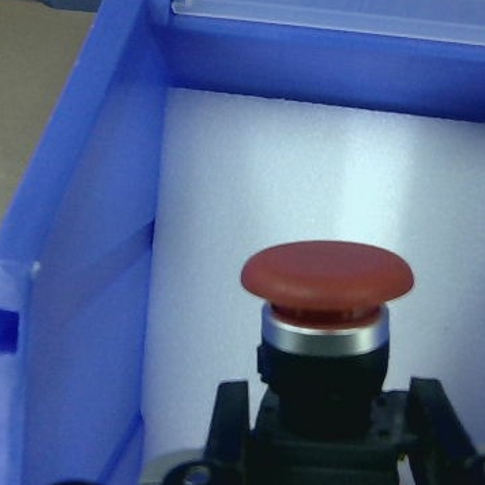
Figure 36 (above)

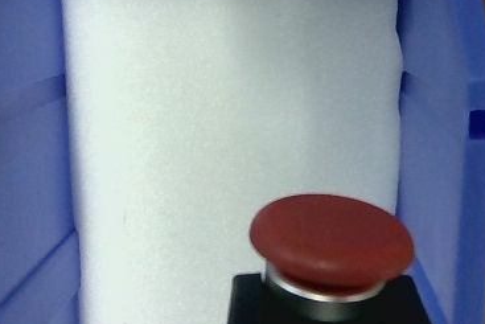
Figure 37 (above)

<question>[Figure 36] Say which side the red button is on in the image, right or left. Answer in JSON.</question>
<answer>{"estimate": "right"}</answer>
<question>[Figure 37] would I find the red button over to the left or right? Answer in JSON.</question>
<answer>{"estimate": "right"}</answer>
